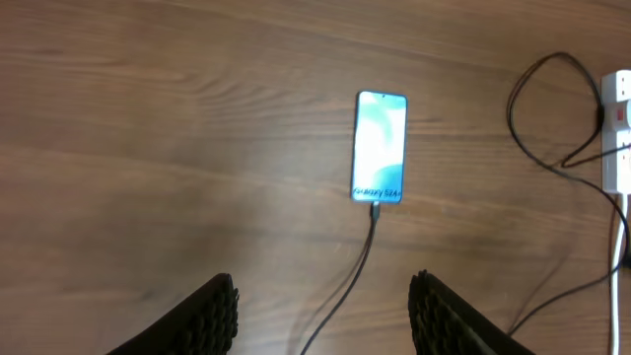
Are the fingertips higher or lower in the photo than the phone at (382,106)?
lower
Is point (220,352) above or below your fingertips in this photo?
below
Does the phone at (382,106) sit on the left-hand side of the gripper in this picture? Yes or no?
no
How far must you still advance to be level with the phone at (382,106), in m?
around 0.386 meters
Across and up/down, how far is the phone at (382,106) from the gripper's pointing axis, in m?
right: 0.094 meters, down: 0.038 meters
